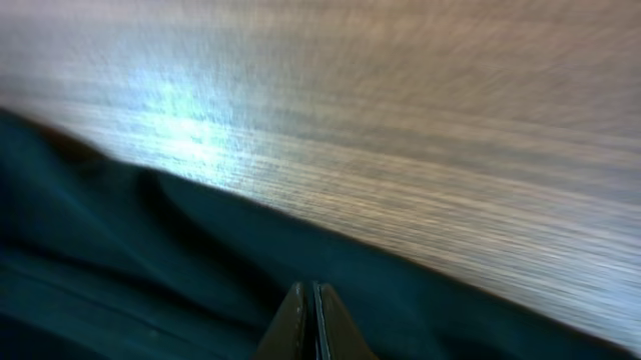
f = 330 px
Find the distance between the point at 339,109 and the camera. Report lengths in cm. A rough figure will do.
16 cm

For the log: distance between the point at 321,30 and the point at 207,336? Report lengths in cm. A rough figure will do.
17 cm

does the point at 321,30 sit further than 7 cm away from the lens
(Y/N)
Y

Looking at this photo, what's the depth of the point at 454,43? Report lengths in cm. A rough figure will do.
15 cm

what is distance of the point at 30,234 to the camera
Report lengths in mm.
202 mm

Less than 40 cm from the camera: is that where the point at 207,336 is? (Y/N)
Y

